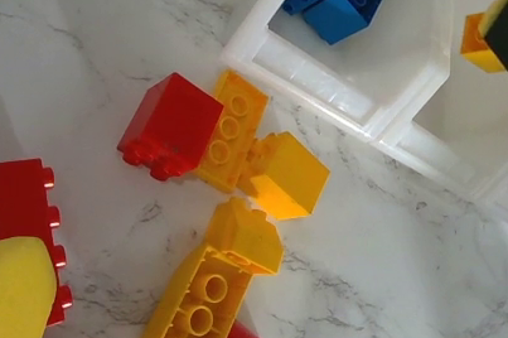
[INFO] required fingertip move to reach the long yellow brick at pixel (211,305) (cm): left: 4.3, down: 12.6 and forward: 9.3
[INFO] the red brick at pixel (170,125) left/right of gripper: left
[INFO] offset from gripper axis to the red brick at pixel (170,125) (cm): left: 6.2 and down: 4.8
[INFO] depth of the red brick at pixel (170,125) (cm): 23.4
